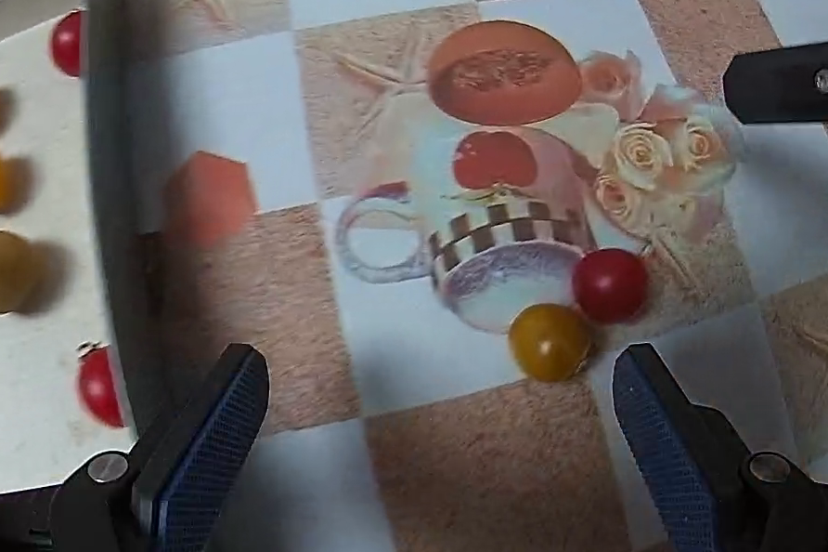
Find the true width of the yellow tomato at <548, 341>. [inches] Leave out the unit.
0.9

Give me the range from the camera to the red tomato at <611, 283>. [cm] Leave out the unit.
15.2

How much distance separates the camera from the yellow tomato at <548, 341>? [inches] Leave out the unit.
5.7

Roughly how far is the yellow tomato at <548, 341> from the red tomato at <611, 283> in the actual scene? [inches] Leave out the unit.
1.0

